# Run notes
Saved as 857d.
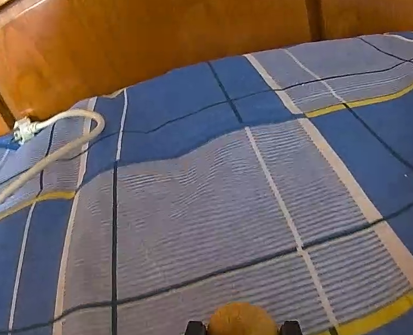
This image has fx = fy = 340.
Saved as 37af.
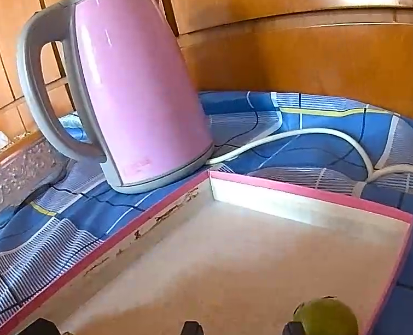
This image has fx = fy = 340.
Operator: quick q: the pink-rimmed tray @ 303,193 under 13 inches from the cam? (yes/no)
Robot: Yes
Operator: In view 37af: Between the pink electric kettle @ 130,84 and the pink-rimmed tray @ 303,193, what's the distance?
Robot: Around 8.4 inches
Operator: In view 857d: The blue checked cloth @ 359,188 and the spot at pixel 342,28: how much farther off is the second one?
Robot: Around 8.3 inches
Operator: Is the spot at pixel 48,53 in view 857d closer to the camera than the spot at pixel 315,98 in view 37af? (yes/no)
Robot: Yes
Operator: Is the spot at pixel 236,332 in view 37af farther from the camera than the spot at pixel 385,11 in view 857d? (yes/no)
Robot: No
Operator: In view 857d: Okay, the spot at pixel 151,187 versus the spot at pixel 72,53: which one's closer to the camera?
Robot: The spot at pixel 151,187
